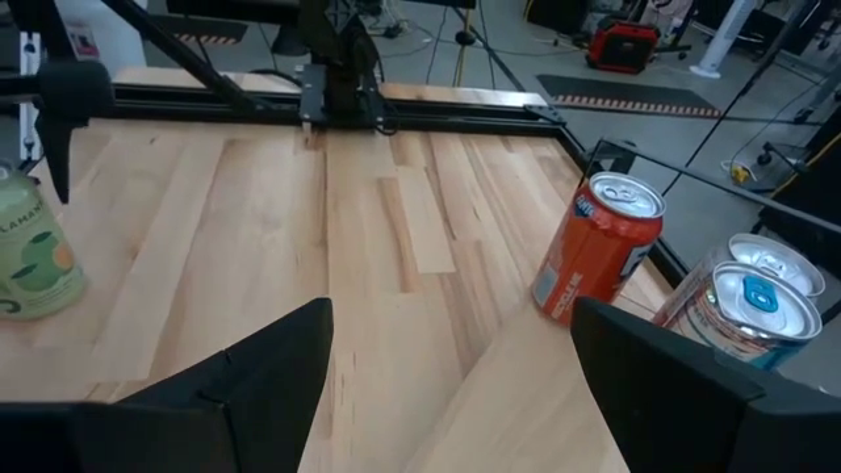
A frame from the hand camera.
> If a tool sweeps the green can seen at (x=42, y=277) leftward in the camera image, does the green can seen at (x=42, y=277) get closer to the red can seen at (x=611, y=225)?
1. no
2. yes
1
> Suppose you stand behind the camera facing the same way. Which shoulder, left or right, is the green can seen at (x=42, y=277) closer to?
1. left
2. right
1
